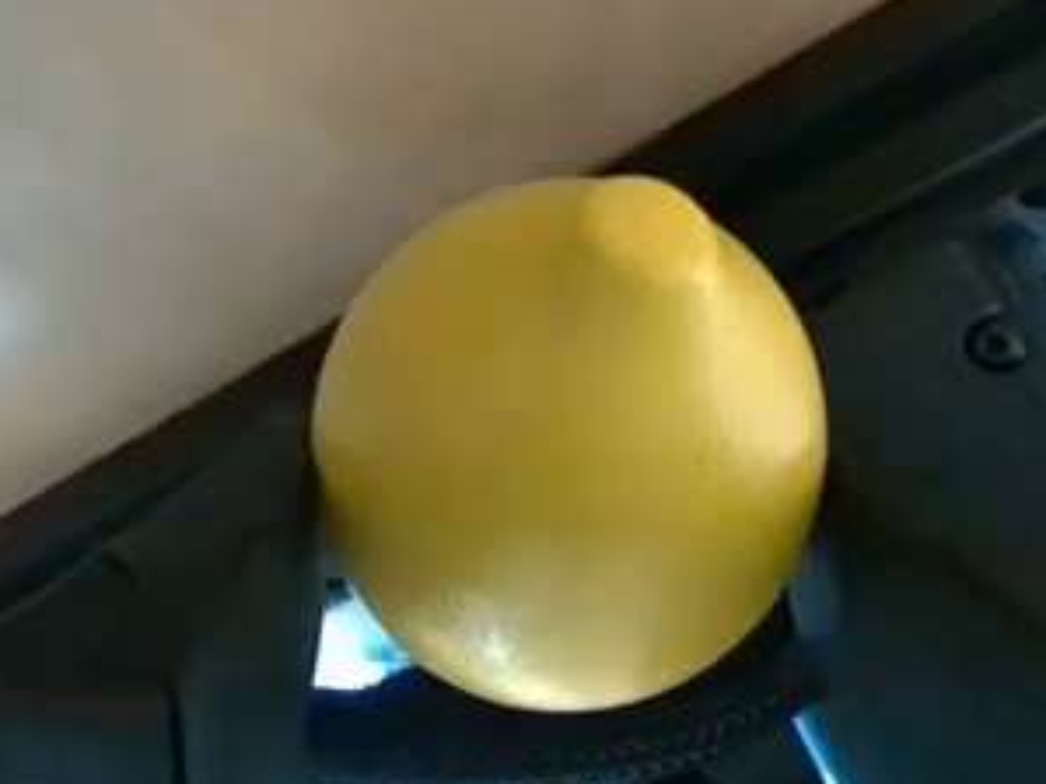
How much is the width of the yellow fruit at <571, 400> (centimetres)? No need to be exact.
4 centimetres.
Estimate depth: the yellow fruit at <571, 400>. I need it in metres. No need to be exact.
0.08 metres.
